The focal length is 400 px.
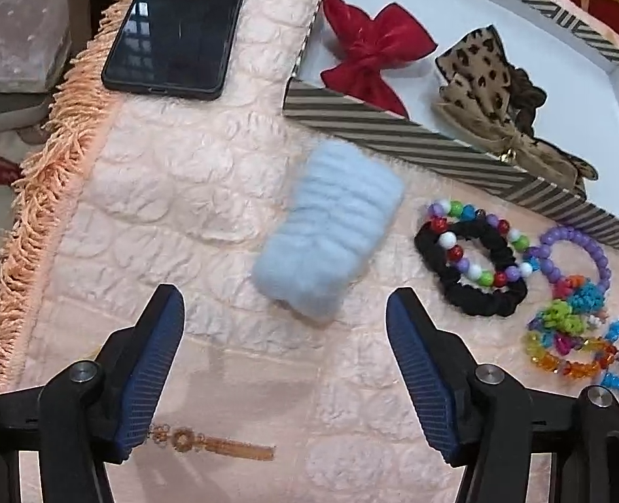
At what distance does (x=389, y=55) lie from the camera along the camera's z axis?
229mm

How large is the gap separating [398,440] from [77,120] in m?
0.247

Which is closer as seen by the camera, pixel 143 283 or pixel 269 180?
pixel 143 283

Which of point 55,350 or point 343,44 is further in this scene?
point 343,44

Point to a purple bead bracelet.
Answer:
(575, 249)

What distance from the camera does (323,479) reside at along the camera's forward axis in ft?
0.570

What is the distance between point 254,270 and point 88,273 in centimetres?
8.1

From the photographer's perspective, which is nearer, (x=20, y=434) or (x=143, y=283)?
(x=20, y=434)

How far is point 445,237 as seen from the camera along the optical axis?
208mm

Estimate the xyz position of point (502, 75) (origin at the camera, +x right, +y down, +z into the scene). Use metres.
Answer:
(0.122, -0.104, 0.212)

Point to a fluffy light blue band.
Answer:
[330,235]

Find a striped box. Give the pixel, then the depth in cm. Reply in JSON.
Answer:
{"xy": [419, 142], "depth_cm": 20.6}

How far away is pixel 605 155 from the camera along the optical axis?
280 mm

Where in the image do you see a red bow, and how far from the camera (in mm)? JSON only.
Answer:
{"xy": [378, 49], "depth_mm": 224}

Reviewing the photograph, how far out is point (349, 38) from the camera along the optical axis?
0.221 metres

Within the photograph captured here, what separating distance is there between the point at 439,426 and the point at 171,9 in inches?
10.50

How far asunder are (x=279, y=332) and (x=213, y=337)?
1.23 inches

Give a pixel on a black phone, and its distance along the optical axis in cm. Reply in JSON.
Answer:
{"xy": [181, 21], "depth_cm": 21.8}

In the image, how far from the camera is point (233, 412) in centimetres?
17.5

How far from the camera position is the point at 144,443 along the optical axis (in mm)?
161

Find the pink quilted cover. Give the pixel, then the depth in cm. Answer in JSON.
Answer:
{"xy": [222, 426], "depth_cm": 17.2}

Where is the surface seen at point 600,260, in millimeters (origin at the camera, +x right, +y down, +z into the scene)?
(217, 14, 245)

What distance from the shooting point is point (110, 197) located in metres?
0.186
